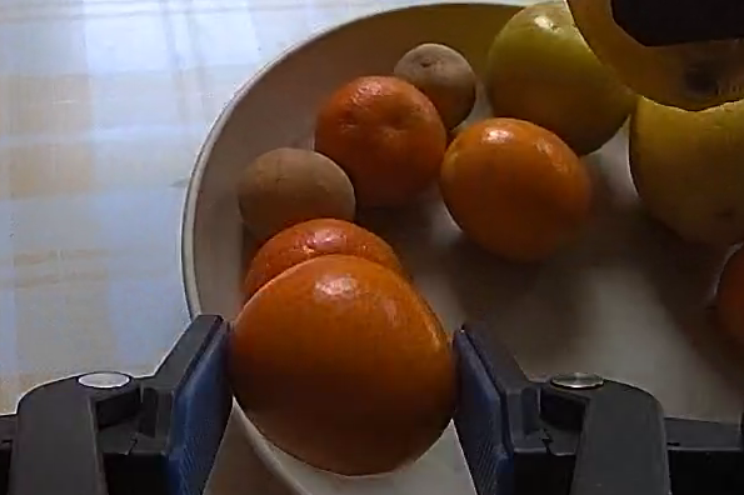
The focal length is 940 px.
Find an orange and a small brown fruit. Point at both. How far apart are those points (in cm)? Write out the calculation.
Orange: pixel (517, 189), depth ~ 23.6 cm
Small brown fruit: pixel (288, 183), depth ~ 23.2 cm
Gap in the image plane ~ 5.8 cm
Depth gap = 23.6 - 23.2 = 0.4 cm
Total distance = sqrt(gap in the image plane**2 + depth gap**2) = sqrt(5.8**2 + 0.4**2) = 5.8 cm
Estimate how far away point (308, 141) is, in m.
0.266
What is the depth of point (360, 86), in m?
0.253
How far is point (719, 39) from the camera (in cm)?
16.4
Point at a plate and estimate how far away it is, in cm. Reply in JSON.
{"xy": [620, 308], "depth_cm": 25.0}
